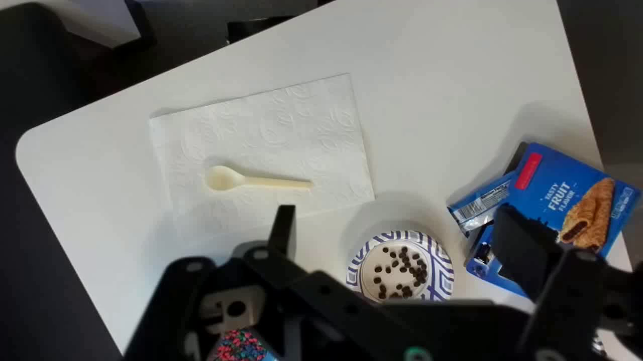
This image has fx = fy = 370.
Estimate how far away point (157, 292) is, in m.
0.097
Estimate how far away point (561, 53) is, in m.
0.500
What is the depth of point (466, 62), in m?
0.502
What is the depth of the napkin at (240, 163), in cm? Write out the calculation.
True size ≈ 28.5 cm
Edge pixels: (164, 181), (361, 137)
Size in the image = sqrt((361 - 164)^2 + (181 - 137)^2) = 202 px
Depth = focal length * true size / size in the image = 370 * 28.5 / 202 = 52.2 cm
